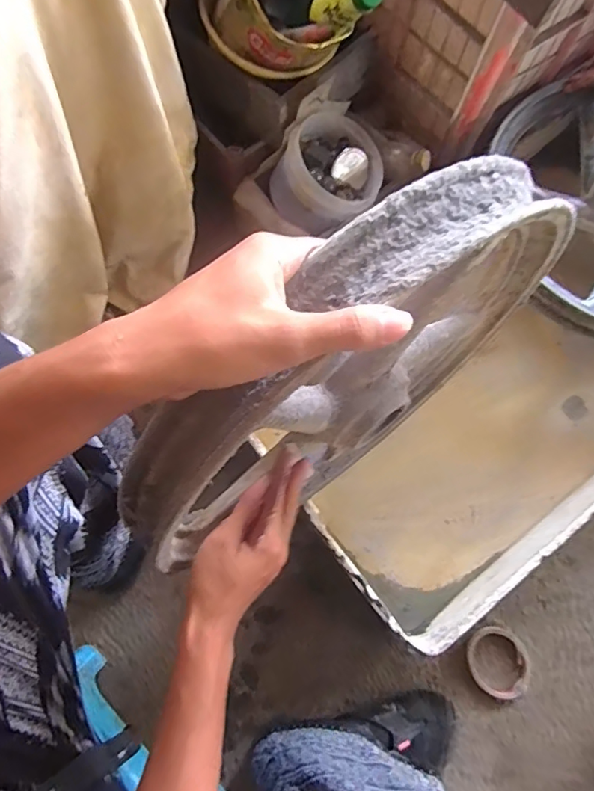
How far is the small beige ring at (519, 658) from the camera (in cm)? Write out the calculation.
Endpoints: (498, 625), (498, 701)
True size ≈ 10.7 cm
Size in pixels = 701 − 625 = 76 px
Focal length ≈ 520 px
Distance from the camera = focal length × true size ÷ size in pixels = 520 × 10.7 ÷ 76 = 73.2 cm
